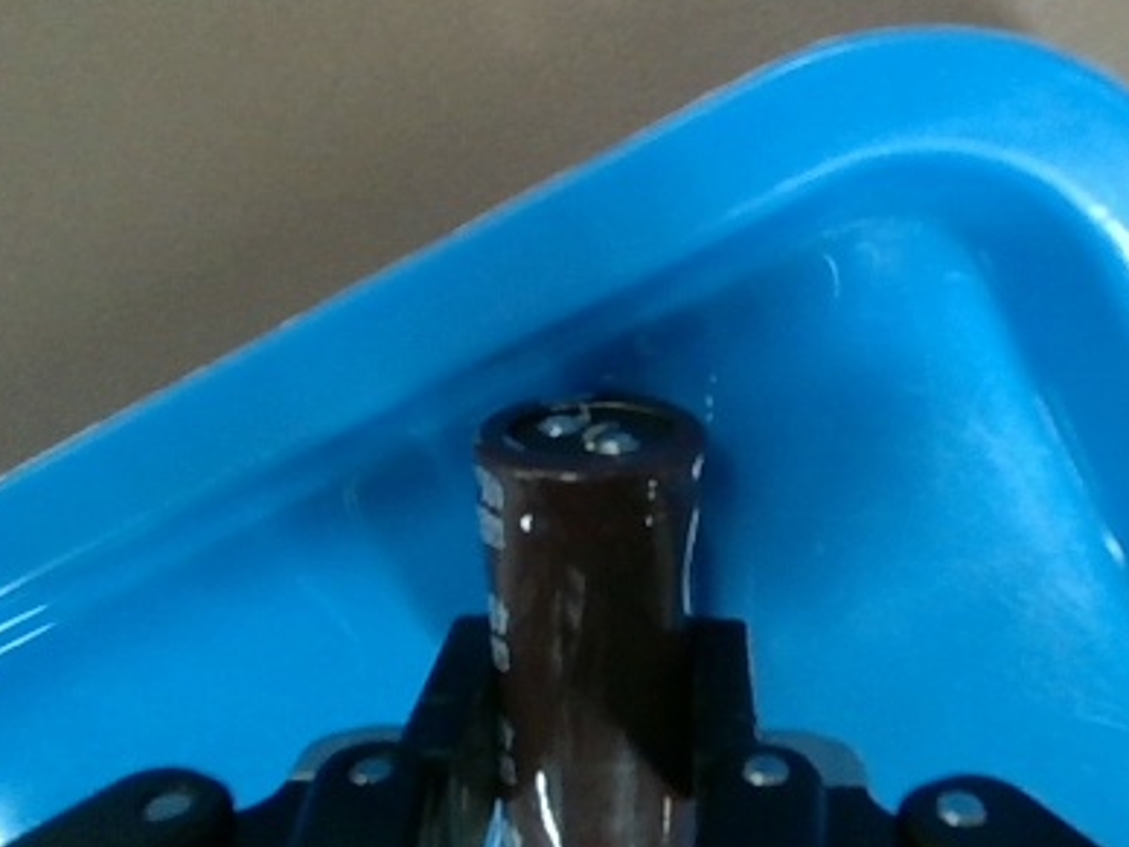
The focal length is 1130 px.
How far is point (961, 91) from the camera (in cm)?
11.3
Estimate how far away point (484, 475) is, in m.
0.135
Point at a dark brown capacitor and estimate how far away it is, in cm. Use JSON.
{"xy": [589, 650], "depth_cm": 13.4}
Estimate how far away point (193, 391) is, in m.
0.128
